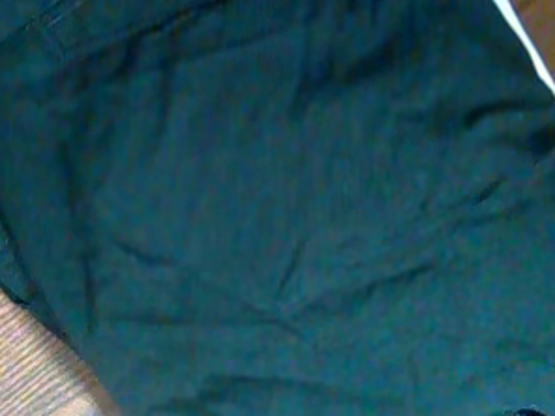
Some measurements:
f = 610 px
The distance from the camera to point (409, 193) is 30 centimetres.
In camera coordinates, the black garment at (272, 201) has a depth of 27 centimetres.
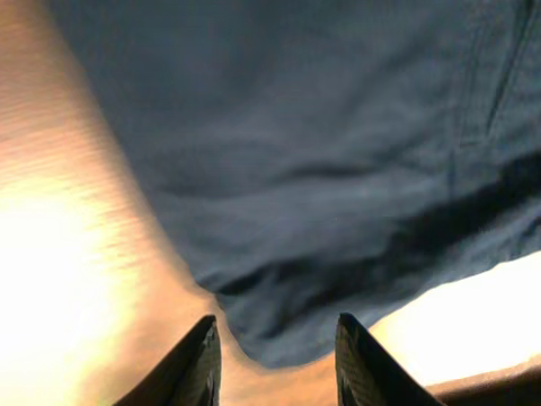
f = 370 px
The distance from the camera to the navy fabric at (347, 147) is 15 centimetres.
In camera coordinates, point (353, 177) has a depth of 16 centimetres.
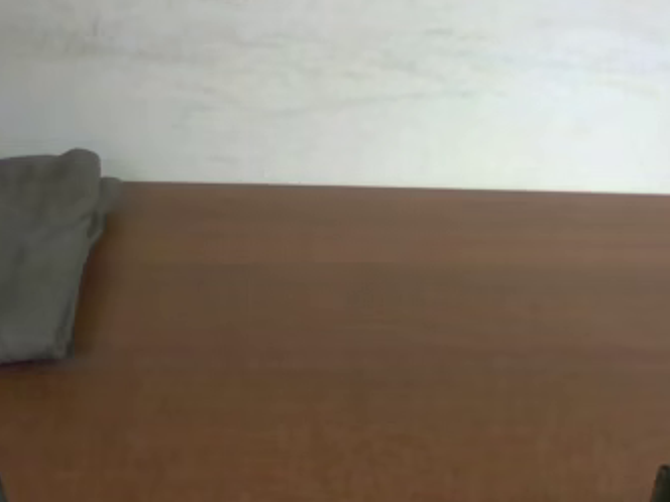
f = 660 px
The distance from the camera to point (398, 23) is 57 centimetres.
In camera coordinates, the matte white wall at (497, 29) has a depth of 58 centimetres.
